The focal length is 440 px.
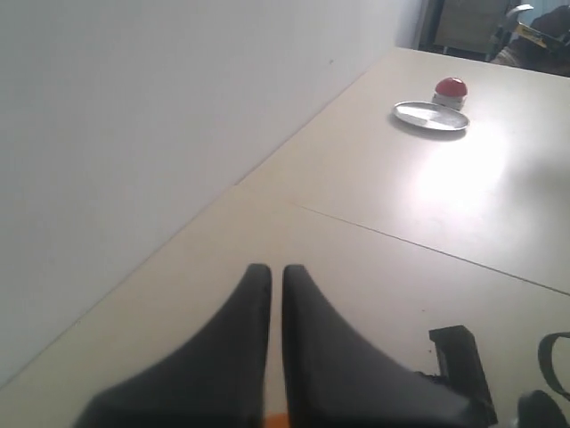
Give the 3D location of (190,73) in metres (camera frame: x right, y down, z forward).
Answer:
(-0.129, -0.167, 0.609)

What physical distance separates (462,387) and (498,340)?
1.192 feet

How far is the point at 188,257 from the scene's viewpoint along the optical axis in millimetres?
655

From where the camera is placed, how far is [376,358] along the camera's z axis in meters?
0.069

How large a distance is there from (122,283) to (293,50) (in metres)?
0.555

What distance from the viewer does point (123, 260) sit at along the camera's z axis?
1.963 ft

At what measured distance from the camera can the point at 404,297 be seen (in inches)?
23.77

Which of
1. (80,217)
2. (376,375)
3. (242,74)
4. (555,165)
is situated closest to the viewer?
(376,375)

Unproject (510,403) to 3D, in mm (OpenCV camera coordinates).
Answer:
(244, 225, 476)

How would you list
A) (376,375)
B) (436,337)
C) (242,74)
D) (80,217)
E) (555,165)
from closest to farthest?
(376,375)
(436,337)
(80,217)
(242,74)
(555,165)

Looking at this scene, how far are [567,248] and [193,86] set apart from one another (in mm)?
639

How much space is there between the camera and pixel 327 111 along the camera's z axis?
116.8 cm

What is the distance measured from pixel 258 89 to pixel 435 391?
0.782 meters

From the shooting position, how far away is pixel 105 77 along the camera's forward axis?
480 mm

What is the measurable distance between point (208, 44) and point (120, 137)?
0.199 metres

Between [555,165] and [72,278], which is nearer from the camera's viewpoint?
[72,278]

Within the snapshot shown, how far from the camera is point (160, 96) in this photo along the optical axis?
0.570 meters

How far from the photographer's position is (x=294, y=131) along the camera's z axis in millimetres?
1019

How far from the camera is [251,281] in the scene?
10.1 cm

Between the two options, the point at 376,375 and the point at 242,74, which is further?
the point at 242,74

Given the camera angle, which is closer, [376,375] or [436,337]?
[376,375]

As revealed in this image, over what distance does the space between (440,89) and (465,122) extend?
0.164m

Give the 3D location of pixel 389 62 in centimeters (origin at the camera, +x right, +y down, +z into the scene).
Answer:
(37.8, -46.7, 156.8)
